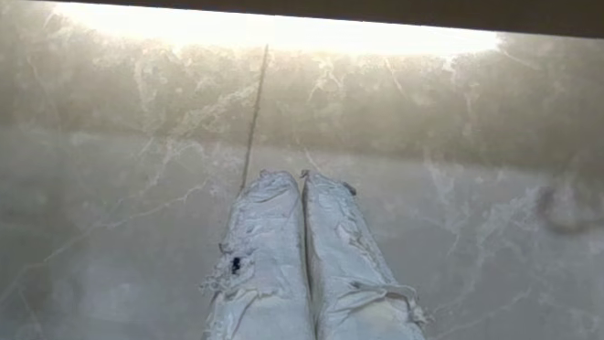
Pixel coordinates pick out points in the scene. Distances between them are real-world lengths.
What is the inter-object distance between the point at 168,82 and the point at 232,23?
13.7 centimetres

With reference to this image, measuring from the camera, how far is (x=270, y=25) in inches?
36.01

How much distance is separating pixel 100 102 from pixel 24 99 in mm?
120

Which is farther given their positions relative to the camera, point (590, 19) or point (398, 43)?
point (398, 43)

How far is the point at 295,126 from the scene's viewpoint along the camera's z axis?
0.84 meters

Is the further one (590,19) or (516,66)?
(516,66)

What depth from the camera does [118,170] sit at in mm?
808

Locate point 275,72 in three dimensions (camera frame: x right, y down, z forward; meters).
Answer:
(-0.042, -0.139, 0.876)

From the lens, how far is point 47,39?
2.975ft

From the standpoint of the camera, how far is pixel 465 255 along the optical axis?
2.496 feet

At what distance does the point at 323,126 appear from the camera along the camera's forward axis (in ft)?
2.74

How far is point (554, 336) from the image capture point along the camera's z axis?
71.8 centimetres

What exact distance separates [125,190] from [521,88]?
0.57m

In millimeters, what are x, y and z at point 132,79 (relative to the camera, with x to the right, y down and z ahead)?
(-252, -134, 873)

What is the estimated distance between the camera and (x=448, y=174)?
0.81 m

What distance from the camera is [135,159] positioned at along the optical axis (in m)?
0.81

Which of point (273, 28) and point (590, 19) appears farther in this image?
point (273, 28)

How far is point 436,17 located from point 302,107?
0.24m

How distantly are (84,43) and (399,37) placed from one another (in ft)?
1.56

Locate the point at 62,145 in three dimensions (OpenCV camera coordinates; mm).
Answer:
(-344, -35, 827)

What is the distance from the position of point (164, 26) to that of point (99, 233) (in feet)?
1.12
